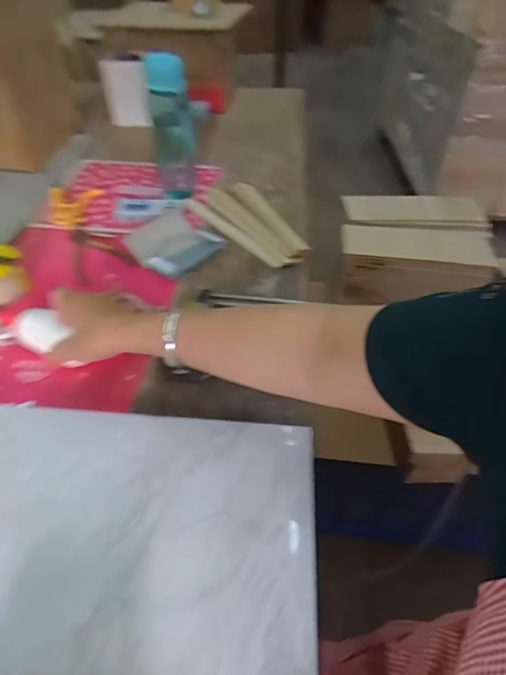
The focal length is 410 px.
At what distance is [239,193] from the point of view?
82.9 cm

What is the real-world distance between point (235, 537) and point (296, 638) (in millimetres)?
92

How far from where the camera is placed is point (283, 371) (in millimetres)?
360

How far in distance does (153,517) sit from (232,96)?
3.622 feet

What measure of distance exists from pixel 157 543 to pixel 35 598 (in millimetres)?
106

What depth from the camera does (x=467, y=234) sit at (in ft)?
2.728

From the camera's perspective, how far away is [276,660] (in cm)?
32.6

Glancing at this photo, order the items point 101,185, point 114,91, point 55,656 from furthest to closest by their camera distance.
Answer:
1. point 114,91
2. point 101,185
3. point 55,656

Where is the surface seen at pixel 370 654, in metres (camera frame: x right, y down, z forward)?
(0.111, 0.300, 0.391)

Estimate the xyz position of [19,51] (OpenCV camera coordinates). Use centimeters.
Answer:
(-43.3, -52.9, 76.4)

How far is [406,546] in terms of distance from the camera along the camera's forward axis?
38.18 inches

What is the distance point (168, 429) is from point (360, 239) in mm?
602

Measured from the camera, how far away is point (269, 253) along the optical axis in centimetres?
69.4

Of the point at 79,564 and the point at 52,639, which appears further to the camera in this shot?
the point at 79,564

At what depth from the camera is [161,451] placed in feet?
1.439

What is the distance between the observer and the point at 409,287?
81.6 cm

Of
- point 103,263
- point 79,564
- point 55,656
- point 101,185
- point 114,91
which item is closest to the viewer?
point 55,656

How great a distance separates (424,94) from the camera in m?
2.118

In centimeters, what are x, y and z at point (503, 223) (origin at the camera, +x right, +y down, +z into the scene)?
(109.5, -49.9, 180.2)

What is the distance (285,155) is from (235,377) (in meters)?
1.114

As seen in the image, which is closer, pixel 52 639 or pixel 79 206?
pixel 52 639

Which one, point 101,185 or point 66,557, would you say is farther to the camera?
point 101,185

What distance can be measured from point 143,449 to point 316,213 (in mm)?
1460
